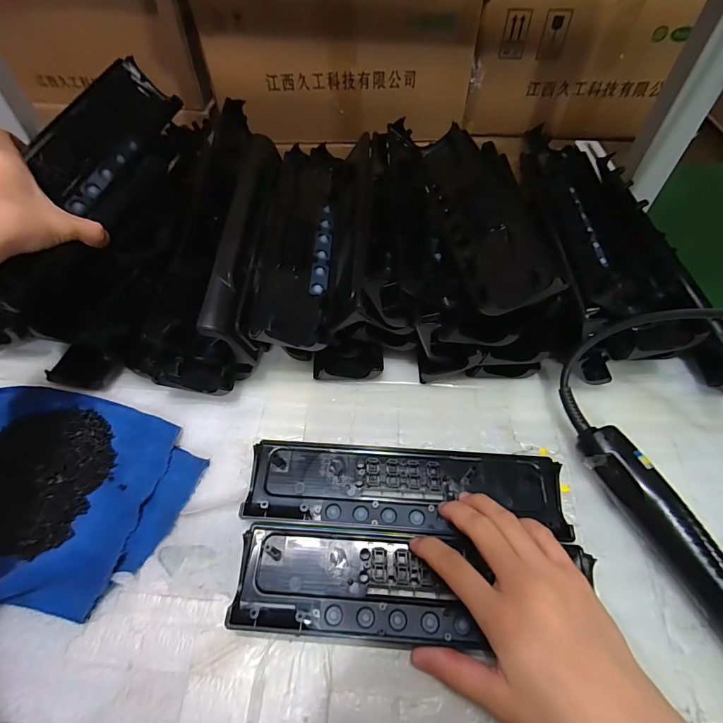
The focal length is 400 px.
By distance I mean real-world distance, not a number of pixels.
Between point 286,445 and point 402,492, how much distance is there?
0.349 ft

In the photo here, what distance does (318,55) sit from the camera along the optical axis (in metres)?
0.81

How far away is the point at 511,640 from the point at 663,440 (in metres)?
0.24

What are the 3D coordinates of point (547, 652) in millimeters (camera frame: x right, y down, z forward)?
(101, 157, 218)

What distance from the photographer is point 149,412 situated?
1.218 feet

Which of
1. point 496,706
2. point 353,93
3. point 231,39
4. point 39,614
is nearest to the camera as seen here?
point 496,706

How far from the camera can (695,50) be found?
0.38 meters

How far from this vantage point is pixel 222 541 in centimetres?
31.0

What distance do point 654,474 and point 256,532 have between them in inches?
11.89

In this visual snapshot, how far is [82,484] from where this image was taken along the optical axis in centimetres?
32.7

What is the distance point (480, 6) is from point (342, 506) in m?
0.92

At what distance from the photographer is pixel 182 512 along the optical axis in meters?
0.32

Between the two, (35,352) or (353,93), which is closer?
(35,352)

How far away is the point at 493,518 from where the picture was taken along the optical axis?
279mm

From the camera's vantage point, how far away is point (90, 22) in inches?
37.42

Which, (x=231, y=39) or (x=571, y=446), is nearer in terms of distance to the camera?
(x=571, y=446)

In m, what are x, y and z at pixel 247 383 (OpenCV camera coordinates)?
(-0.111, 0.022, 0.395)

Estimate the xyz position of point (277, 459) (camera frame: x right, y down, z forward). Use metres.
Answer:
(-0.071, 0.083, 0.340)

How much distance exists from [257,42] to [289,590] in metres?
0.95

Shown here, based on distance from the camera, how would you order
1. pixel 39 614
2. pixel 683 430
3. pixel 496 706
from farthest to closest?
pixel 683 430
pixel 39 614
pixel 496 706

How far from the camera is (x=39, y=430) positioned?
0.35 meters

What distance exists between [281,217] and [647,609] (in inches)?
17.48

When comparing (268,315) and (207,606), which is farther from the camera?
(268,315)
